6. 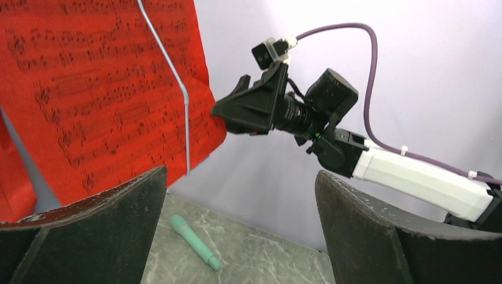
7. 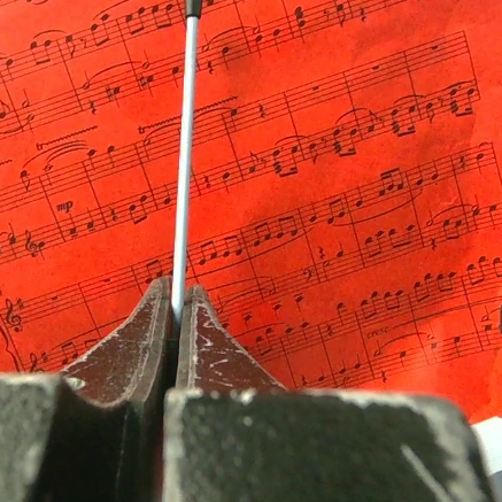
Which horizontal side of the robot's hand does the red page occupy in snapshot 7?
Right
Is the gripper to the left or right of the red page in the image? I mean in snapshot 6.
Right
